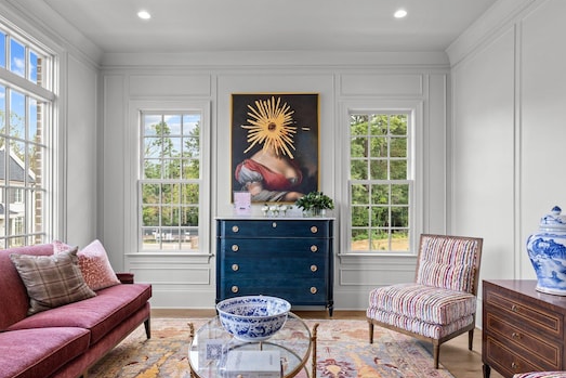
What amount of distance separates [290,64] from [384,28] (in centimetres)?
114

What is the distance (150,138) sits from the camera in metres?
4.67

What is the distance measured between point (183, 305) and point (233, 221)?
133cm

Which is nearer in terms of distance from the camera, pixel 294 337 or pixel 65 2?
pixel 294 337

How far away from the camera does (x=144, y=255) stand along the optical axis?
178 inches

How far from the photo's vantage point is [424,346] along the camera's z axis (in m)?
3.35

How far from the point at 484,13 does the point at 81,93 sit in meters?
4.22

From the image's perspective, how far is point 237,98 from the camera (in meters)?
4.55

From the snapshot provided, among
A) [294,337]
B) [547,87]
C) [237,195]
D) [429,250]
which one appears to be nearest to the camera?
[294,337]

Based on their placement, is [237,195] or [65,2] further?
[237,195]

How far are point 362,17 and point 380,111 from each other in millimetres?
1218

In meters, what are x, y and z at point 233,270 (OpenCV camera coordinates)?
(-0.54, 0.87, 4.03)

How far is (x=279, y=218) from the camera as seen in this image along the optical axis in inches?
161

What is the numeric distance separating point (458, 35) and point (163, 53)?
3.33 m

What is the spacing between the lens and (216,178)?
4531 mm

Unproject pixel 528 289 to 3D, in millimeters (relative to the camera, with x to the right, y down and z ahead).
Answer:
(1550, 637, 2404)

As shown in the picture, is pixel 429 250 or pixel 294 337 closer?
pixel 294 337

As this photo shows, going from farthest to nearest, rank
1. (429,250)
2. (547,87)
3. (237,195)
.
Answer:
(237,195) → (429,250) → (547,87)

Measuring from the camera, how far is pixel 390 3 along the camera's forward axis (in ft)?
11.4

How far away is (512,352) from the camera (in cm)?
237

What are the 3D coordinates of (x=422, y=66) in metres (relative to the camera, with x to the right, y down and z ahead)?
(1.66, -1.45, 4.56)

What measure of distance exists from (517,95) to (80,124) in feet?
14.2

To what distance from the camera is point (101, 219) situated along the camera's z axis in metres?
4.54
